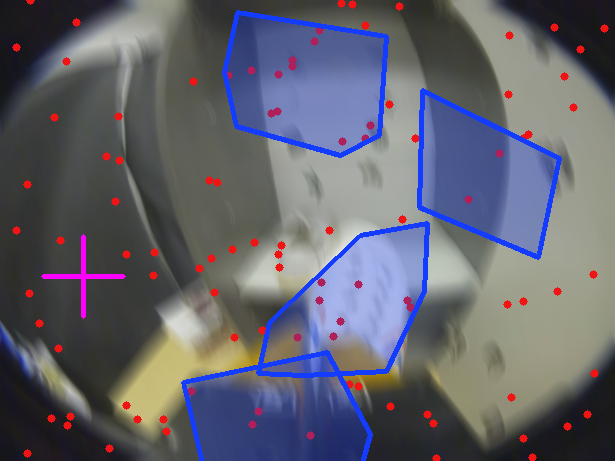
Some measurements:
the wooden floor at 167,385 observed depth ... 363 millimeters
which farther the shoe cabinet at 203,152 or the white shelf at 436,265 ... the white shelf
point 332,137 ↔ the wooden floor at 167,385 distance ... 761 millimeters
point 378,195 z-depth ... 457 millimeters
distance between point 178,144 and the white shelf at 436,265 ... 387 millimeters
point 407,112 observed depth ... 364 millimeters
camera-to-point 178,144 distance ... 209 millimeters
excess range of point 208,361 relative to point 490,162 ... 250 millimeters
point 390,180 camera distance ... 437 millimeters
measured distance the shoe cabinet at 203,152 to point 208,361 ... 540 millimeters
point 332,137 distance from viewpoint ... 419 millimeters
